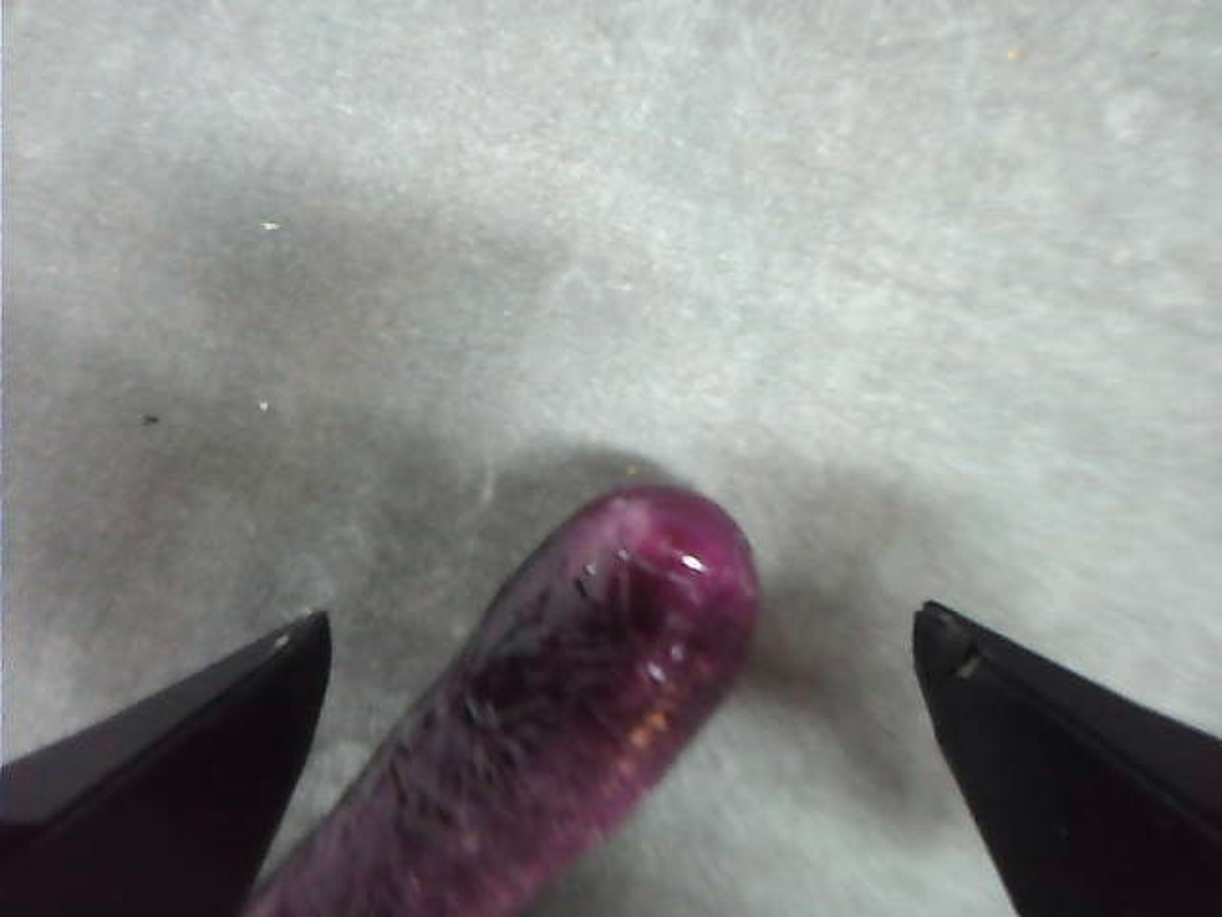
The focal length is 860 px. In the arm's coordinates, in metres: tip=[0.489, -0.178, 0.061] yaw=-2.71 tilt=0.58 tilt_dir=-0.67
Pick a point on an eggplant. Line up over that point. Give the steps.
Eggplant: at (573, 746)
Going straight down, the gripper lands at: (647, 631)
Error right in the image ≈ -0.013 m
Error up in the image ≈ -0.018 m
Image right, in the arm's axes = (cos(yaw), sin(yaw)) = (cos(-2.71), sin(-2.71)) = (-0.908, -0.418)
Image up, in the arm's axes = (-sin(yaw), cos(yaw)) = (0.418, -0.908)
Move = error right × image right + error up × image up = -0.013 × (-0.908, -0.418) + (-0.018) × (0.418, -0.908) = (0.004, 0.022) m
New position = tip + move = (0.489, -0.178) + (0.004, 0.022) = (0.493, -0.156) m
Distance to move = √(0.004² + 0.022²) = 0.022 m
Already lined up (within 0.02 m)? 0.022 ≥ 0.02, so no
